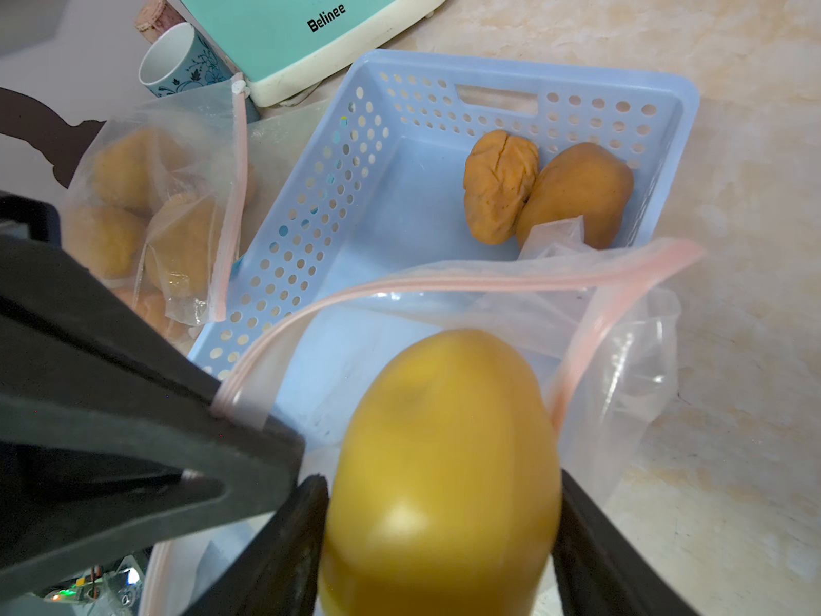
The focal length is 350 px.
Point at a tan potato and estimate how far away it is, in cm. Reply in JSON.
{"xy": [583, 185], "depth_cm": 22.5}
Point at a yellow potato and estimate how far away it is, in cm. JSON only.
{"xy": [186, 223], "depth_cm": 28.1}
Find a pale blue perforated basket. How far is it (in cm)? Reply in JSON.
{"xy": [367, 214], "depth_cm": 34.1}
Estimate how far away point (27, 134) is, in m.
0.446
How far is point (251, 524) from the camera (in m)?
0.122
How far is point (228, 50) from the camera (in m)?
0.381
